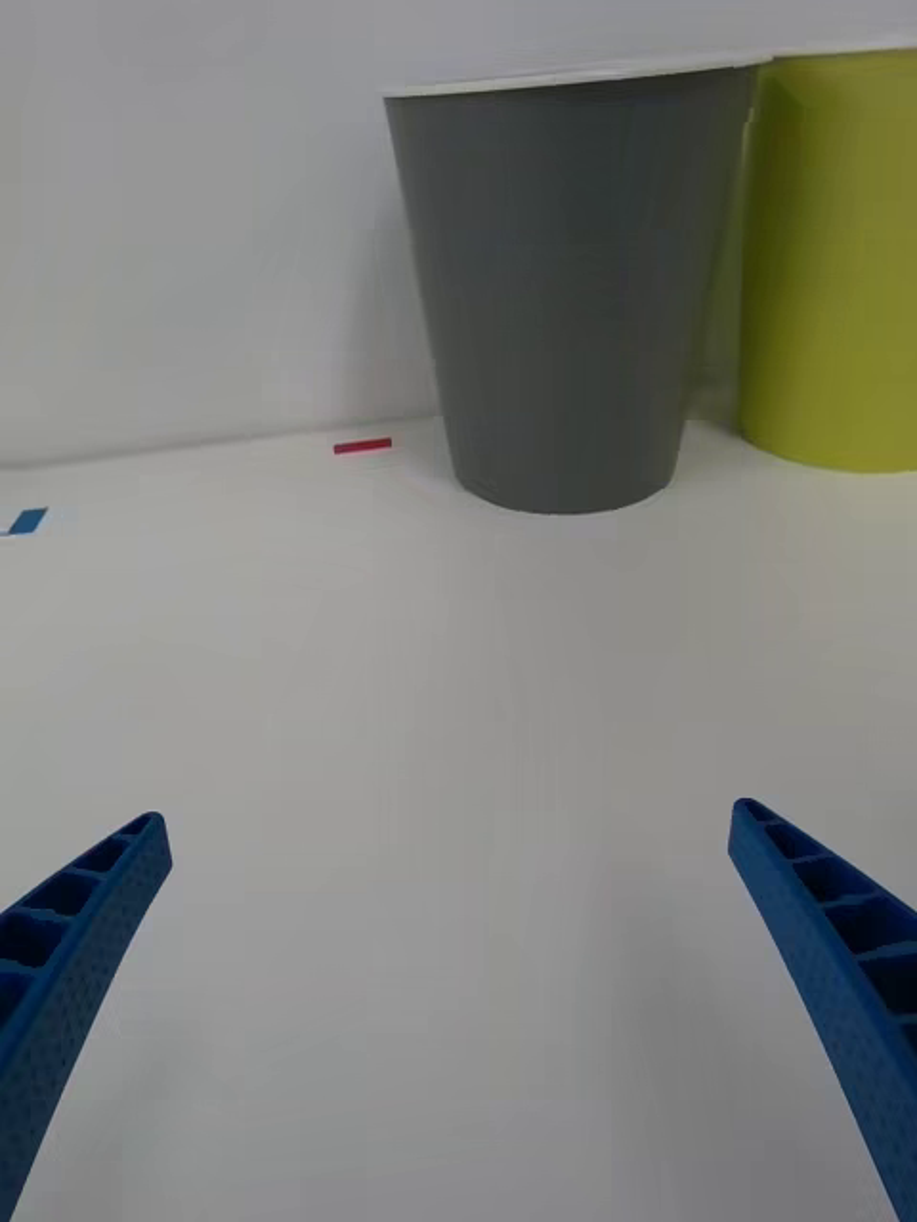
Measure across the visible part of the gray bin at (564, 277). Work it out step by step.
Actual size ~ 22.4 cm
Opposite edges: (569, 84), (601, 509)
Apparent size = sqrt((601 - 569)**2 + (509 - 84)**2) = 426 px
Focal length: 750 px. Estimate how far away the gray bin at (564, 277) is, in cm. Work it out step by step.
Depth = focal length * actual size / apparent size = 750 * 22.4 / 426 = 39.4 cm
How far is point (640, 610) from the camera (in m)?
0.39
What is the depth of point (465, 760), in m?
0.31
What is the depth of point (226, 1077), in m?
0.22
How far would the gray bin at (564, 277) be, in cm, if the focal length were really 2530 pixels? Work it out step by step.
Depth = focal length * actual size / apparent size = 2530 * 22.4 / 426 = 133.0 cm
